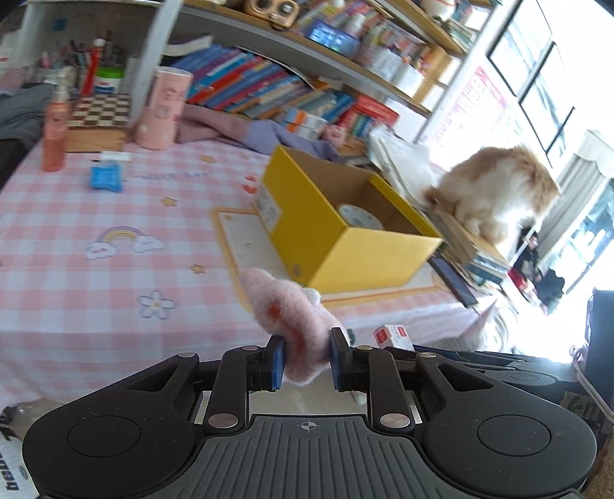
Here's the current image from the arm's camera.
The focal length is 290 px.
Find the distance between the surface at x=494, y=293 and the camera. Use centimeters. roughly 73.7 centimeters
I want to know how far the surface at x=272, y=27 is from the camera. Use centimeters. roughly 56.5 centimeters
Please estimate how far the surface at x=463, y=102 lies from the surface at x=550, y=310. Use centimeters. roughly 258.0 centimeters
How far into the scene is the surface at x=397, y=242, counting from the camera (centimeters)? roughly 38.9 centimeters
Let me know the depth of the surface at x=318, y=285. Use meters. roughly 0.379 meters
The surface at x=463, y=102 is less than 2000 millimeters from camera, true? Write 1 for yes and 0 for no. 1
